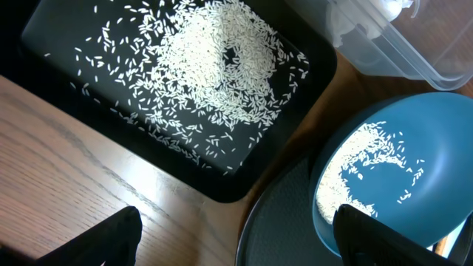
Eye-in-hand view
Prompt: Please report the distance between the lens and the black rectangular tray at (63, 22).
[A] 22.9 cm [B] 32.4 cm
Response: A

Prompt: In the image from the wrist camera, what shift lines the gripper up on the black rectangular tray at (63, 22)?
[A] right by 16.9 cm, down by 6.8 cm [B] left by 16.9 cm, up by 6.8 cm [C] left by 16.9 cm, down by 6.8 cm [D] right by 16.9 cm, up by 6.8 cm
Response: B

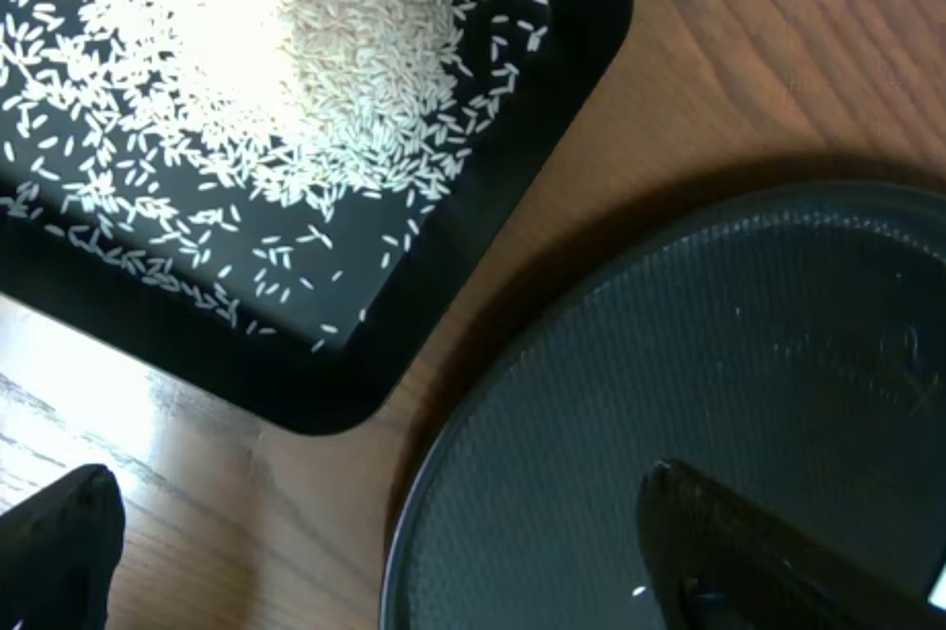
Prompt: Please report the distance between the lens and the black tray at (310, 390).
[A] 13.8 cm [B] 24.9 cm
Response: B

